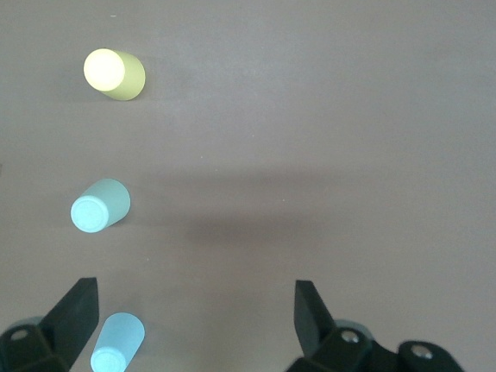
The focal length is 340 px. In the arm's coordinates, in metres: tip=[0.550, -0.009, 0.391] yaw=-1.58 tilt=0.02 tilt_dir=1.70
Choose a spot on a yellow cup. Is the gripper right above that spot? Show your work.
Yellow cup: pixel (113, 72)
Where the gripper would land: (218, 173)
Gap right in the image: about -0.138 m
Gap up in the image: about 0.154 m
Image right, in the arm's axes = (cos(yaw), sin(yaw)) = (cos(-1.58), sin(-1.58)) = (-0.009, -1.000)
Image up, in the arm's axes = (-sin(yaw), cos(yaw)) = (1.000, -0.009)
Move = gap right * image right + gap up * image up = -0.138 * (-0.009, -1.000) + 0.154 * (1.000, -0.009) = (0.155, 0.137) m
New position = tip + move = (0.550, -0.009) + (0.155, 0.137) = (0.705, 0.128) m
Distance to move = sqrt(0.155^2 + 0.137^2) = 0.207 m
Lined up (within 0.02 m)? 0.207 >= 0.02, so no
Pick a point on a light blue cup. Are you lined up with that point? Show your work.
Light blue cup: pixel (103, 204)
Where the gripper would land: (218, 173)
Gap right in the image: about -0.165 m
Gap up in the image: about -0.031 m
Image right, in the arm's axes = (cos(yaw), sin(yaw)) = (cos(-1.58), sin(-1.58)) = (-0.009, -1.000)
Image up, in the arm's axes = (-sin(yaw), cos(yaw)) = (1.000, -0.009)
Move = gap right * image right + gap up * image up = -0.165 * (-0.009, -1.000) + (-0.031) * (1.000, -0.009) = (-0.030, 0.165) m
New position = tip + move = (0.550, -0.009) + (-0.030, 0.165) = (0.520, 0.156) m
Distance to move = sqrt((-0.030)^2 + 0.165^2) = 0.168 m
Lined up (within 0.02 m)? 0.168 >= 0.02, so no
